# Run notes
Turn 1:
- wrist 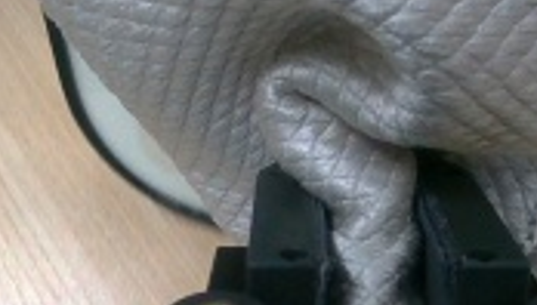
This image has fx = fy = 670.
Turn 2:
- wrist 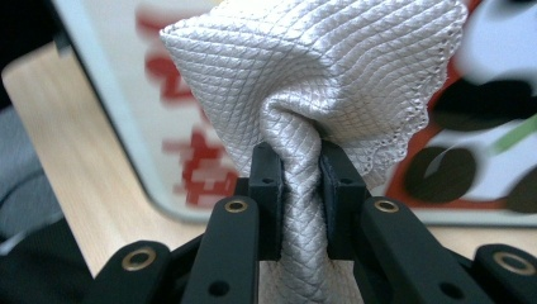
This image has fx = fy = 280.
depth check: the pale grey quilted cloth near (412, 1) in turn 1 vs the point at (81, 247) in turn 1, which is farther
The point at (81, 247) in turn 1.
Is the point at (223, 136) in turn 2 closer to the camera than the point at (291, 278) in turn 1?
No.
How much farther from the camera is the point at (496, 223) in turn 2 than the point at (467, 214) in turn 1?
3.2 inches.
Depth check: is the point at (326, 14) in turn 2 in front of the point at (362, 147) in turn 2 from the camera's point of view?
Yes.
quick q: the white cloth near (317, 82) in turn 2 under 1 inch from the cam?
No.
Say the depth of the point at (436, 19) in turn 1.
Roughly 3.0 inches.
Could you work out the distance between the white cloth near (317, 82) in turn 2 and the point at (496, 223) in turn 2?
Roughly 6.4 inches.
